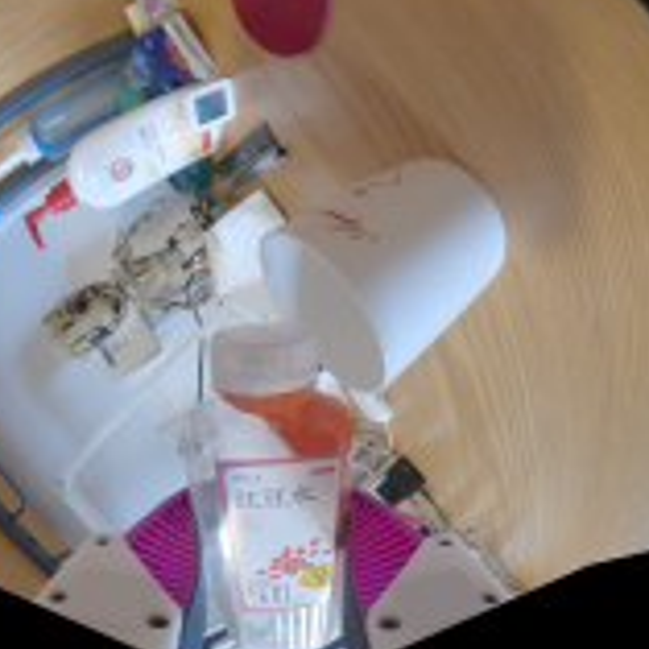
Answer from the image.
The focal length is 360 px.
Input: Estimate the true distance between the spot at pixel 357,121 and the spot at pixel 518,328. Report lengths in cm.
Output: 13.7
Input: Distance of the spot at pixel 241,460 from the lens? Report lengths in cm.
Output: 9.9
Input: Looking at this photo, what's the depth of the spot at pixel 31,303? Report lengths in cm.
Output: 38.3
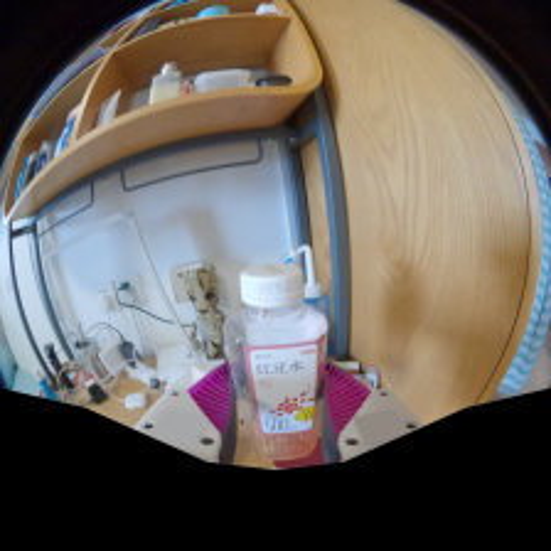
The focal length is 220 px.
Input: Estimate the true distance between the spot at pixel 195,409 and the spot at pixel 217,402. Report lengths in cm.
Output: 1.3
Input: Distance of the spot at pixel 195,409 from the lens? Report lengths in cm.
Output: 8.2
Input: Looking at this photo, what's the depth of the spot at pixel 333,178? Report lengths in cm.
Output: 31.9
